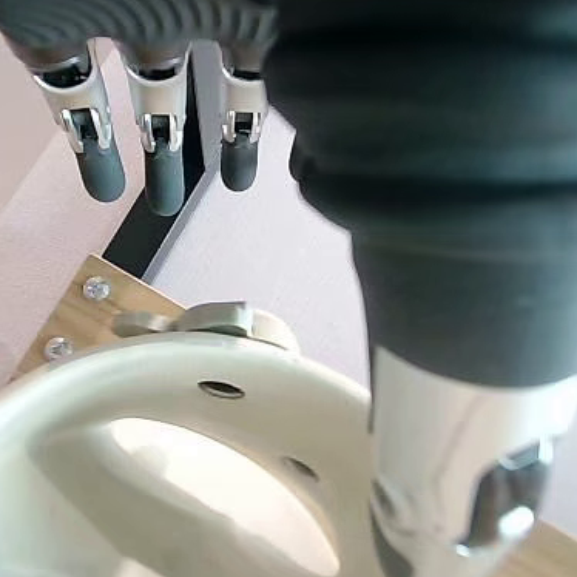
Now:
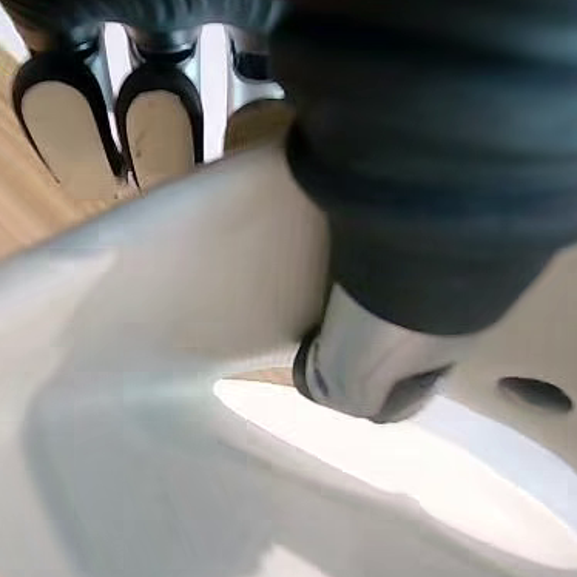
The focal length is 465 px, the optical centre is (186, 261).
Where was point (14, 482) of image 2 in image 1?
out of view
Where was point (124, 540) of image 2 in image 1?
out of view
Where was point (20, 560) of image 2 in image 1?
out of view
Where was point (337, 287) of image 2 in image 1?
on the gripper
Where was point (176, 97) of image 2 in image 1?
moved
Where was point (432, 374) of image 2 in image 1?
on the gripper
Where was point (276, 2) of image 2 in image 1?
on the gripper
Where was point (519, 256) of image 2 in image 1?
on the gripper
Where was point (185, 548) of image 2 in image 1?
out of view
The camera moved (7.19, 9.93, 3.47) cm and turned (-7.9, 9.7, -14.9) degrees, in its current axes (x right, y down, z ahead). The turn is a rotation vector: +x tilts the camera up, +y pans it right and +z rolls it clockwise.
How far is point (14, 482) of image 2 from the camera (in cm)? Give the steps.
In image 1: out of view, so can't triangulate
Depth ≈ 10.7 cm
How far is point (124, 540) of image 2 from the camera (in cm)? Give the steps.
In image 1: out of view, so can't triangulate
Depth ≈ 11.6 cm
